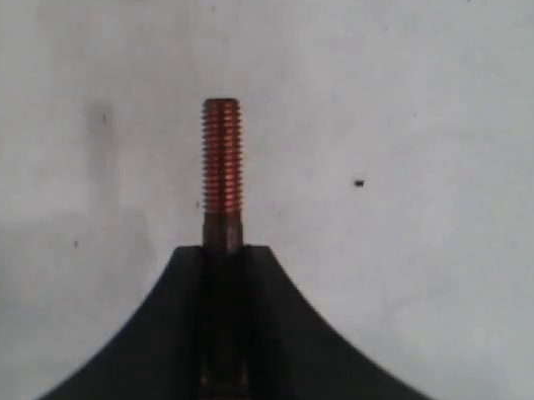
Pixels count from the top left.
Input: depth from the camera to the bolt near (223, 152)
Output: About 4.5 in from the camera.
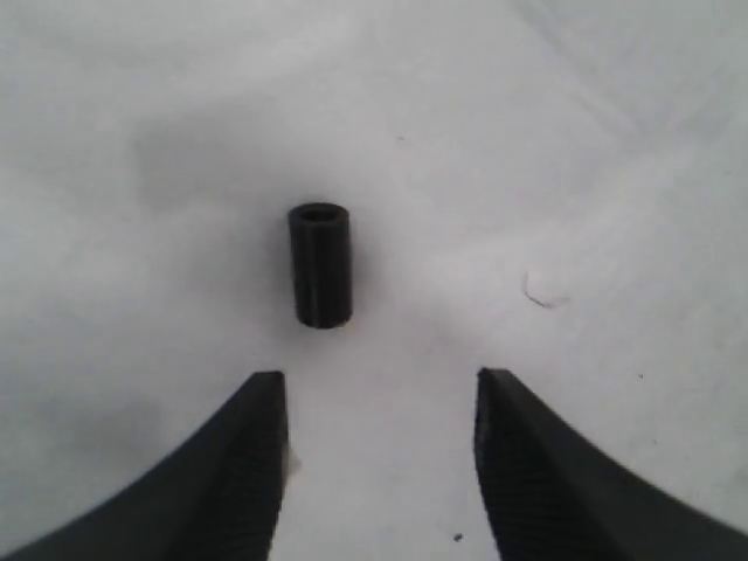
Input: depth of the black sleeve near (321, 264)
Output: About 6.7 in from the camera.
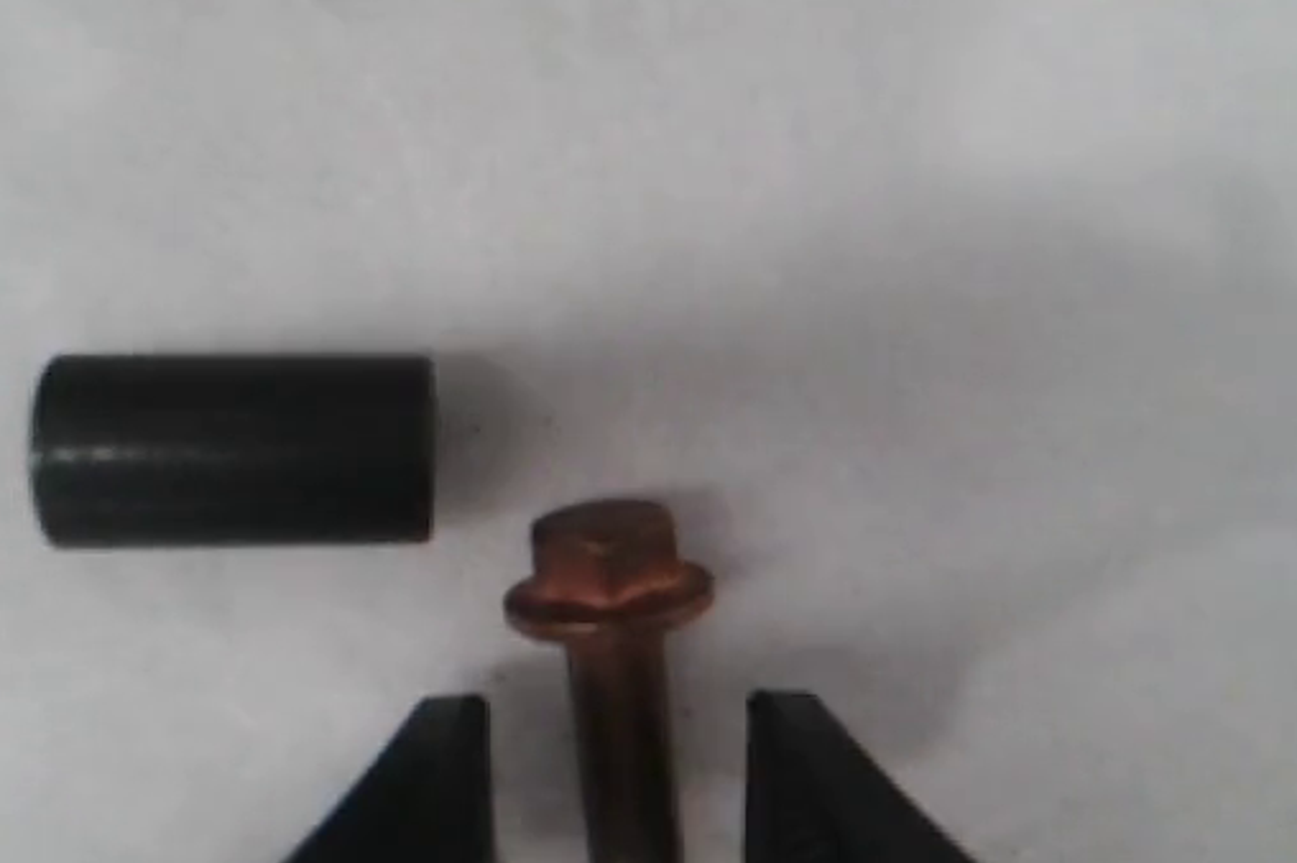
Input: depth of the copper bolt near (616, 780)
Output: About 5.2 in from the camera.
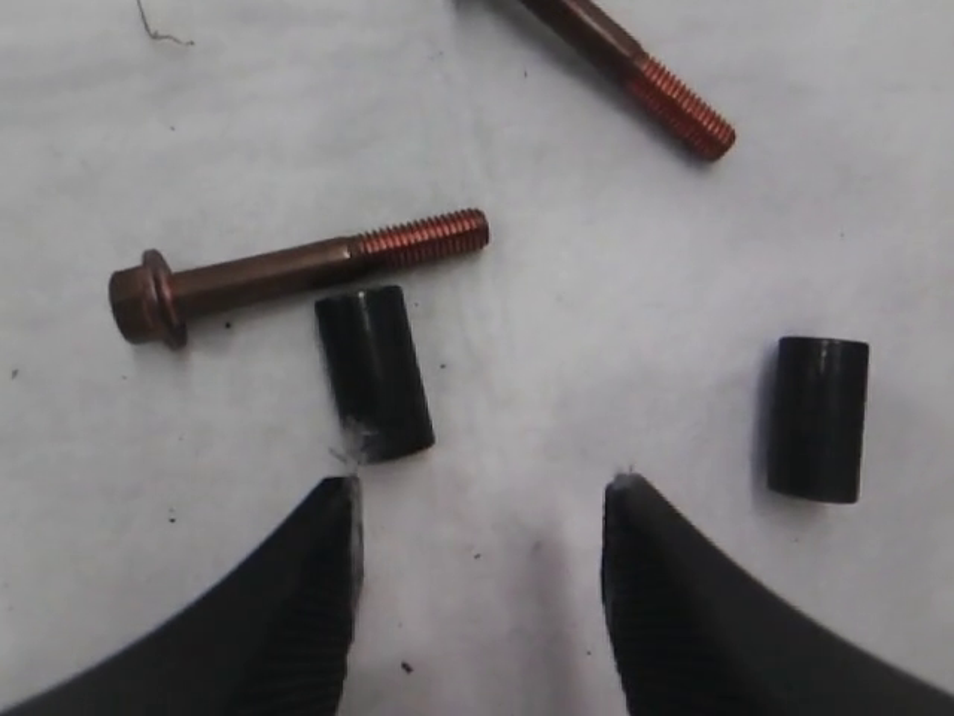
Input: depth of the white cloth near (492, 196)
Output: About 6.4 in from the camera.
